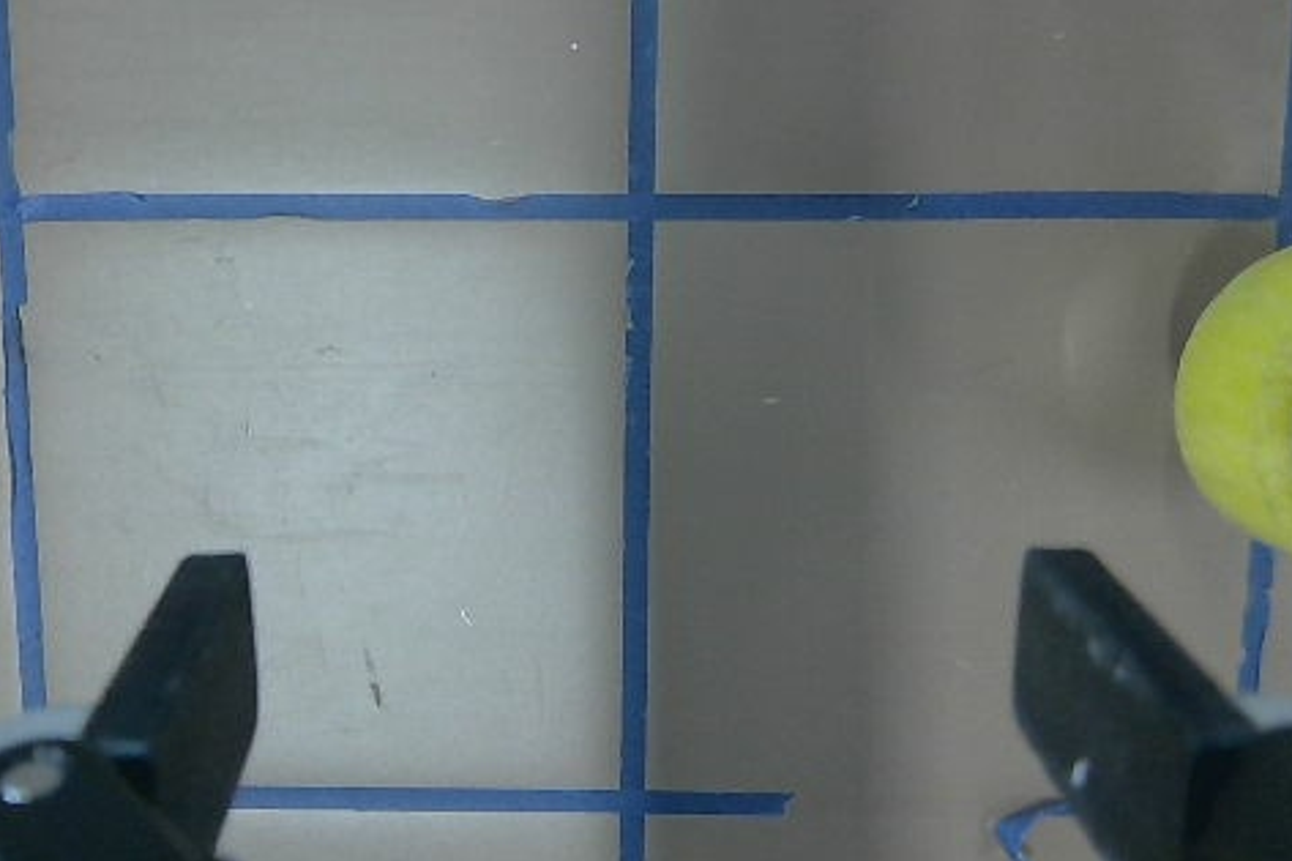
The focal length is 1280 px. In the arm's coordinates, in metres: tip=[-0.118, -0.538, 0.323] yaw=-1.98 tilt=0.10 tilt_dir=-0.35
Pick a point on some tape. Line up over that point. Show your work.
Tape: at (1268, 332)
Spot straight below the gripper: (597, 280)
Error right in the image ≈ 0.225 m
Error up in the image ≈ -0.016 m
Image right, in the arm's axes = (cos(yaw), sin(yaw)) = (cos(-1.98), sin(-1.98)) = (-0.398, -0.917)
Image up, in the arm's axes = (-sin(yaw), cos(yaw)) = (0.917, -0.398)
Move = error right × image right + error up × image up = 0.225 × (-0.398, -0.917) + (-0.016) × (0.917, -0.398) = (-0.104, -0.200) m
New position = tip + move = (-0.118, -0.538) + (-0.104, -0.200) = (-0.222, -0.738) m
Length of the move = √((-0.104)² + (-0.200)²) = 0.225 m
Already lined up (within 0.02 m)? 0.225 ≥ 0.02, so no
